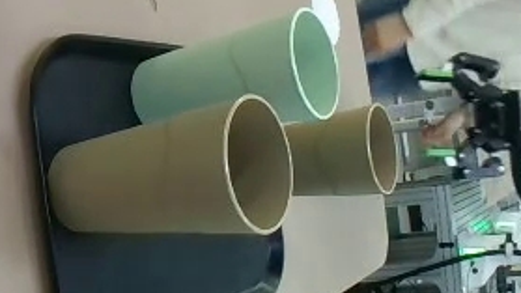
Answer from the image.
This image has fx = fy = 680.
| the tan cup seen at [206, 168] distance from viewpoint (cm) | 38.7 |
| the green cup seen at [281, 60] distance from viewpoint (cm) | 47.7 |
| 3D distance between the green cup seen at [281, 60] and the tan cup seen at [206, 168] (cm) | 13.2 |
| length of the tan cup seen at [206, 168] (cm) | 16.7 |
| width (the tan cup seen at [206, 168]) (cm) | 7.2 |
